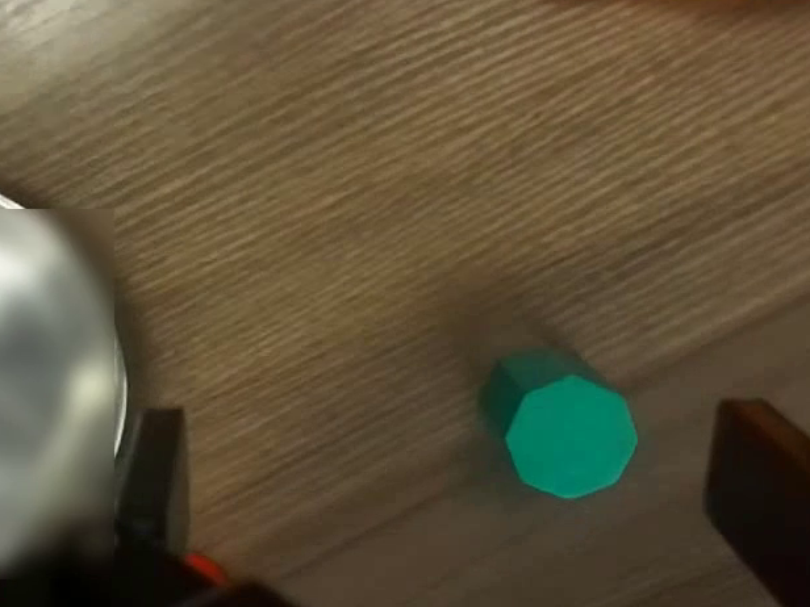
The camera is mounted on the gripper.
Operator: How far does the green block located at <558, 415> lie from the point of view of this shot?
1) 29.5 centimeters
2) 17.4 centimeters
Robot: 1
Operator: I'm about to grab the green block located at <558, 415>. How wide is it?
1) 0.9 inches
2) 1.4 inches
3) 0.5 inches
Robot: 2
